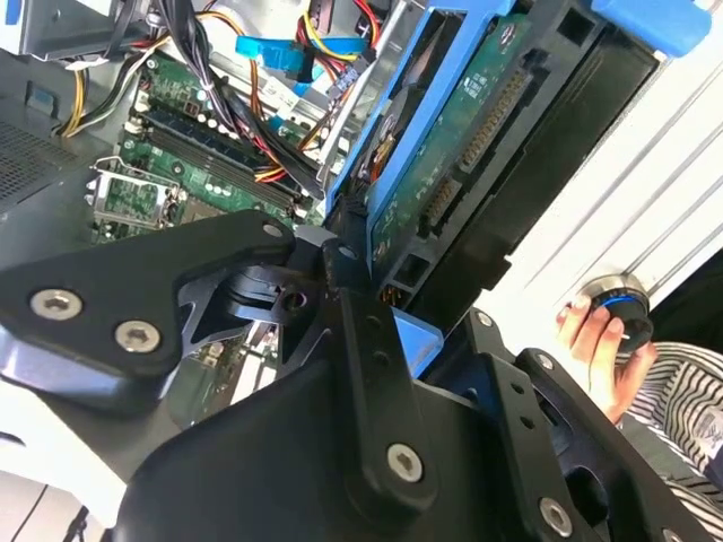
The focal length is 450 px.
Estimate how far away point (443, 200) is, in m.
0.11
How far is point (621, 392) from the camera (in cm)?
46.5
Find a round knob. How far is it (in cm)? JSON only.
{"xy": [621, 294], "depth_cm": 43.7}
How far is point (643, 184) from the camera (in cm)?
40.4
